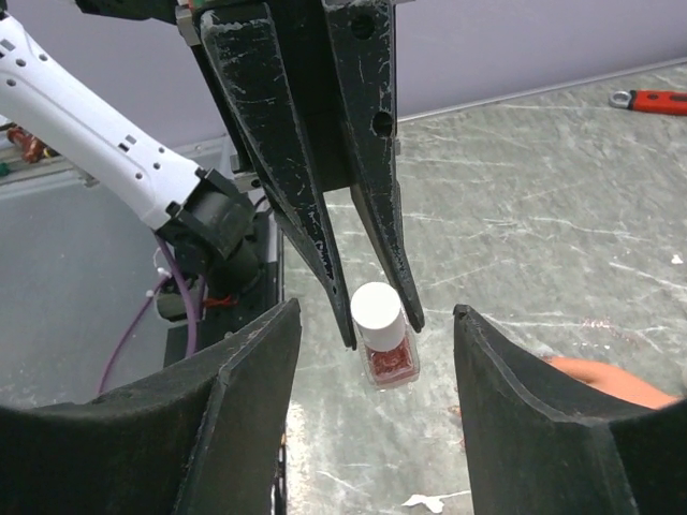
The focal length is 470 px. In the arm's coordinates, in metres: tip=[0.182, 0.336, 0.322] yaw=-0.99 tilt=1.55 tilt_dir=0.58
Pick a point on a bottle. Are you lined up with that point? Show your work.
Bottle: at (379, 317)
Where the gripper would land, going straight down: (374, 313)
Offset right in the picture ≈ 0.002 m
Offset up in the picture ≈ -0.004 m
Picture right, in the arm's axes = (cos(yaw), sin(yaw)) = (cos(-0.99), sin(-0.99)) = (0.549, -0.836)
Picture up, in the arm's axes = (-sin(yaw), cos(yaw)) = (0.836, 0.549)
Move = offset right × picture right + offset up × picture up = 0.002 × (0.549, -0.836) + (-0.004) × (0.836, 0.549) = (-0.002, -0.004) m
Target = tip + move = (0.182, 0.336) + (-0.002, -0.004) = (0.180, 0.332) m
Length of the move = √((-0.002)² + (-0.004)²) = 0.004 m
Lined up (within 0.02 m)? 0.004 < 0.02, so yes
